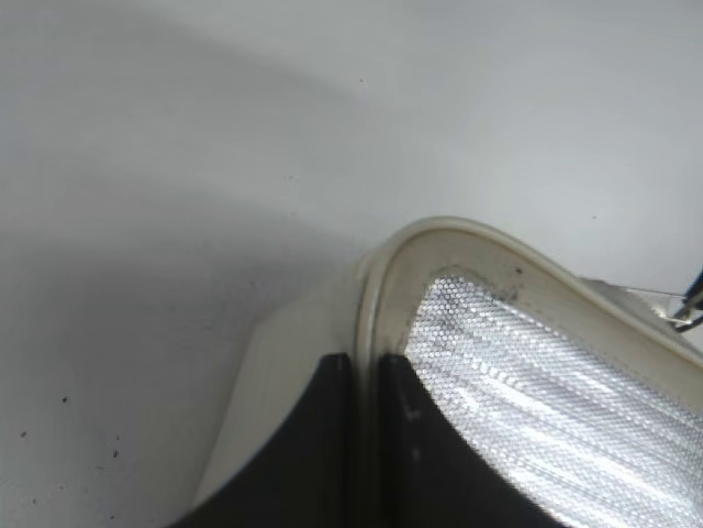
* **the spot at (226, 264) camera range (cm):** 27.0
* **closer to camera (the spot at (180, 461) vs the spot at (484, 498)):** spot at (484, 498)
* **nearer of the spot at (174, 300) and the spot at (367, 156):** spot at (174, 300)
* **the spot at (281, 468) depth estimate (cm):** 7.5
